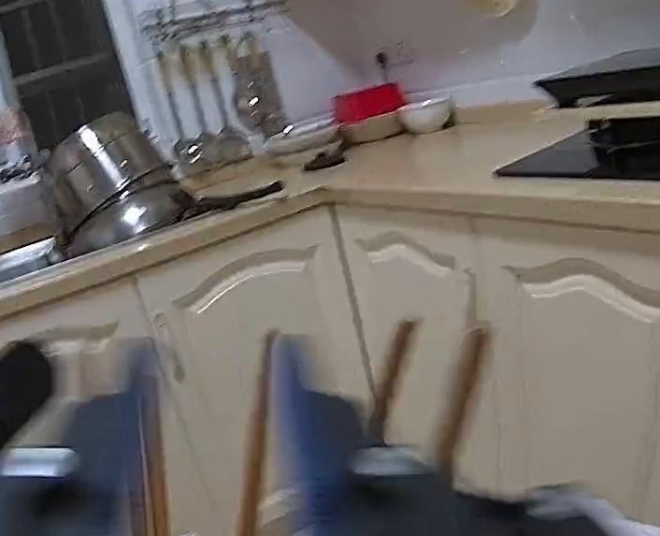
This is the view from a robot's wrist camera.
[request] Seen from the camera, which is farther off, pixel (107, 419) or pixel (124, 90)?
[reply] Pixel (124, 90) sits farther back.
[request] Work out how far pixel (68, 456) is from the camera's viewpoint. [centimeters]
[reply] Close to 7.9 cm.
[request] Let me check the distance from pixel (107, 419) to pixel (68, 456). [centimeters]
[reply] ~1.3 cm
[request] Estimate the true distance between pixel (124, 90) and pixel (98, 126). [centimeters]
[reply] They're about 41.4 cm apart.
